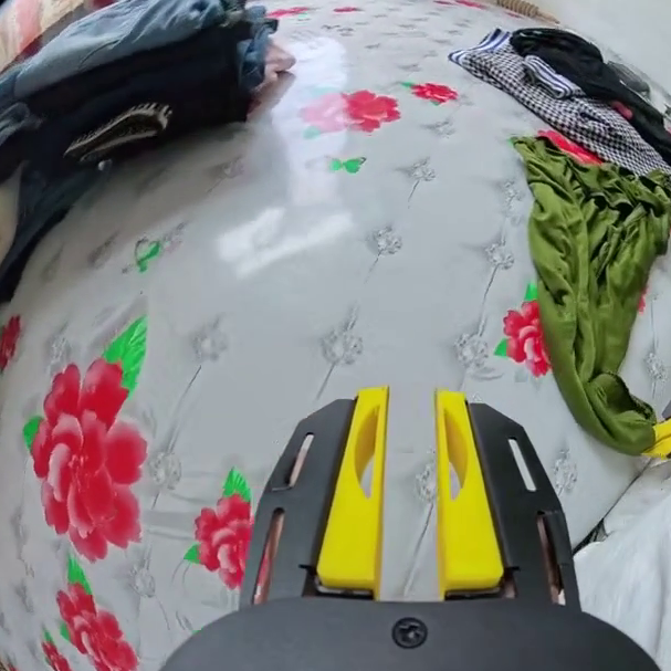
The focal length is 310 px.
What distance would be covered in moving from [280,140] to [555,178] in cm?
35.6

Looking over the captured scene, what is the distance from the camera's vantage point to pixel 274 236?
308 millimetres

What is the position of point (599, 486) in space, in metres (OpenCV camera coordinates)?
(0.234, 0.132, 0.188)

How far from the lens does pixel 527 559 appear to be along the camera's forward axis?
0.155ft

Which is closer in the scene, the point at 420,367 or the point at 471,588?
the point at 471,588

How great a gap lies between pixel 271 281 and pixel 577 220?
0.348m

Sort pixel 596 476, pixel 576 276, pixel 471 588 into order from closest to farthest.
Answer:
pixel 471 588, pixel 596 476, pixel 576 276

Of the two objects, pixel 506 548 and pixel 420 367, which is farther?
pixel 420 367

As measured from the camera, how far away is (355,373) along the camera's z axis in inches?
9.81

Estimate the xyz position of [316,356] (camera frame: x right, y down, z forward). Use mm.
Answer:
(-16, 17, 257)

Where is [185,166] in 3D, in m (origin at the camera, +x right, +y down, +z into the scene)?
(-0.207, -0.224, 0.372)

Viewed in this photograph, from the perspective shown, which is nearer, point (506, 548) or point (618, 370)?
point (506, 548)

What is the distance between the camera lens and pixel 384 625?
0.127 ft

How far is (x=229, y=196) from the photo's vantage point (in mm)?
338

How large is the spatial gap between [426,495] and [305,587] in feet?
0.607

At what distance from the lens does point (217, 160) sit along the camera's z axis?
1.204 ft

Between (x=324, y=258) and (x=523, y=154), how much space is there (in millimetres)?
312

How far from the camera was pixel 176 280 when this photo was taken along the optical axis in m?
0.301

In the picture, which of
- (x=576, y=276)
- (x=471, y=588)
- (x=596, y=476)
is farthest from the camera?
(x=576, y=276)

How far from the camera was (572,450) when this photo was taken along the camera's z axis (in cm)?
20.4

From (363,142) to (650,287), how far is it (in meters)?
0.408

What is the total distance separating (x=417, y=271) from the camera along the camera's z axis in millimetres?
280

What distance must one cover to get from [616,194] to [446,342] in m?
0.378
